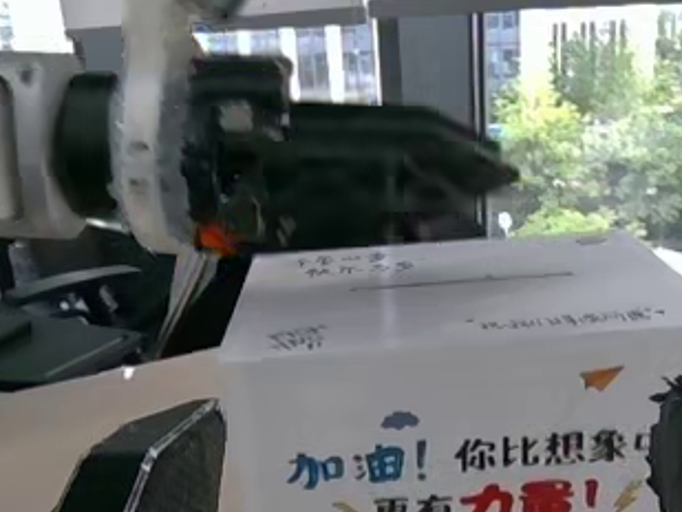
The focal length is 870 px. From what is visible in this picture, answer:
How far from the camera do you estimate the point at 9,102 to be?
287 mm

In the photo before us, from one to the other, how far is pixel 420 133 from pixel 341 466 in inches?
4.51

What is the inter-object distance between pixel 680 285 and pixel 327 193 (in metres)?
0.120

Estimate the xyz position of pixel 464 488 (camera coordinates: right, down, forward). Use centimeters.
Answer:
(3.8, 7.2, 26.3)

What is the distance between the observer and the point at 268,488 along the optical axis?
269 mm

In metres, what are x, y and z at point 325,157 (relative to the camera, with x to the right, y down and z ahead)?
(-0.005, -0.032, 0.294)

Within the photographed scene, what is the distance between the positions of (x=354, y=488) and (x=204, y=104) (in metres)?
0.130

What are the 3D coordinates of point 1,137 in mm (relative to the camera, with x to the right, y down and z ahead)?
(-110, -38, 288)

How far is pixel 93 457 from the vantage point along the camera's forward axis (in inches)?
3.11

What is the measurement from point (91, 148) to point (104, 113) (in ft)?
0.040

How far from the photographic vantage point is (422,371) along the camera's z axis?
10.18 inches

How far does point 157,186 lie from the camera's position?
28.2cm

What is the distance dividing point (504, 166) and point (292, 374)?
0.110 meters

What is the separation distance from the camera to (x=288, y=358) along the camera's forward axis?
0.260m

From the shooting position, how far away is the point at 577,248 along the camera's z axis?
0.337 metres

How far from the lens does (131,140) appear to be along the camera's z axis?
0.908 feet

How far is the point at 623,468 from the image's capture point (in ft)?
0.845

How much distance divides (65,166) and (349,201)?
9.5cm
